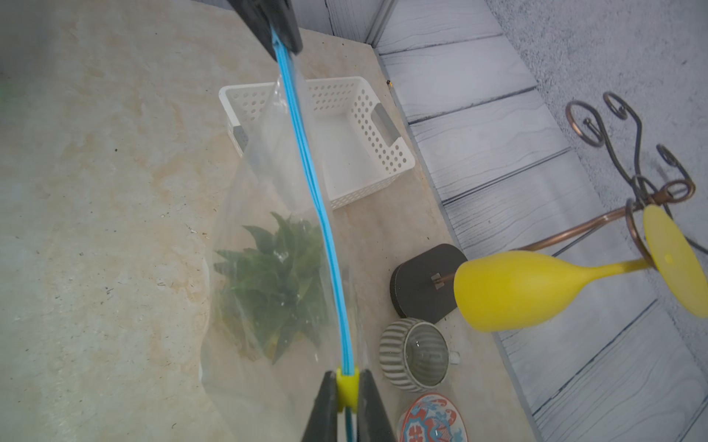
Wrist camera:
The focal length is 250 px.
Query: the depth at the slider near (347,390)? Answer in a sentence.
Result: The range from the camera to the slider near (347,390) is 84 mm.
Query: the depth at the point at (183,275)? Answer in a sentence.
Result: The range from the camera to the point at (183,275) is 328 mm.
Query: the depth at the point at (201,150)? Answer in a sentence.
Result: The range from the camera to the point at (201,150) is 390 mm.
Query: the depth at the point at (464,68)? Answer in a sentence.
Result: The range from the camera to the point at (464,68) is 527 mm.
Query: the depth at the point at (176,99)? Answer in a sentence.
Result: The range from the camera to the point at (176,99) is 399 mm.
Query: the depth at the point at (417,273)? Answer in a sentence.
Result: The range from the camera to the point at (417,273) is 459 mm.
